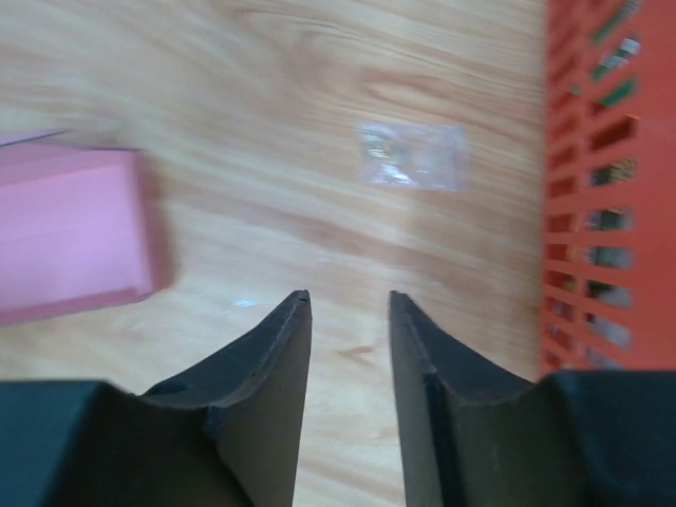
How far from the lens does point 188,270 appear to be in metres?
0.275

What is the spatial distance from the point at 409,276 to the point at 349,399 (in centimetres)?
8.4

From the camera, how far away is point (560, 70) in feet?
0.765

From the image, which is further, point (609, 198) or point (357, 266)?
point (357, 266)

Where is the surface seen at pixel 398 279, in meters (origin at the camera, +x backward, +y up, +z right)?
(-0.271, -0.015, 0.037)

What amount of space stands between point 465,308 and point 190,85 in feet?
0.690

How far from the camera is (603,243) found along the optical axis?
181mm

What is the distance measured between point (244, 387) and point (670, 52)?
0.172 metres

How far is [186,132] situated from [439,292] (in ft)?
0.584

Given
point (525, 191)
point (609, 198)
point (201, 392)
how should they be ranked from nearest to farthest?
point (201, 392)
point (609, 198)
point (525, 191)

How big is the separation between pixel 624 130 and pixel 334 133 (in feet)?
0.491

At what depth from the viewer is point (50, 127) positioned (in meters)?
0.272

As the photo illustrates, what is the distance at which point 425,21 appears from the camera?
0.856 feet

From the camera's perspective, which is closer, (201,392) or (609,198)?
(201,392)

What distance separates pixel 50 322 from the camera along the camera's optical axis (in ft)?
0.917

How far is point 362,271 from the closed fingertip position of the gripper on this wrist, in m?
0.123

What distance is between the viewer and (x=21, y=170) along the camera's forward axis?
27.4cm

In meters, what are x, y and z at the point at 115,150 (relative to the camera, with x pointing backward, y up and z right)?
(-0.272, 0.061, -0.132)

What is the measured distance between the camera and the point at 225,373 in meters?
0.083

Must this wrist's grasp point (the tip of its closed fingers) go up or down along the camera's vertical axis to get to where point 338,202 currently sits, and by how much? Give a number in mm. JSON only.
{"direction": "up", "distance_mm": 47}

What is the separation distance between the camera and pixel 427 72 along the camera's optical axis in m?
0.263

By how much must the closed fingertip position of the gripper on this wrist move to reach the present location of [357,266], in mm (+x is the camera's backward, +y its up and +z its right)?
(-122, 9, 13)

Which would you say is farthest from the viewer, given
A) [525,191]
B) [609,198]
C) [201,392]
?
[525,191]

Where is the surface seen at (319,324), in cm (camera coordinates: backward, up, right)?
(-27.4, -4.3, -1.1)

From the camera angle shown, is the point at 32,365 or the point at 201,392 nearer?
the point at 201,392

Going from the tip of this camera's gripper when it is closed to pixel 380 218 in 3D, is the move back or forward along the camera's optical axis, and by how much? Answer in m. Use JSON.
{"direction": "forward", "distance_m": 0.119}

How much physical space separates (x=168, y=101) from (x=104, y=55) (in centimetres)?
4.7
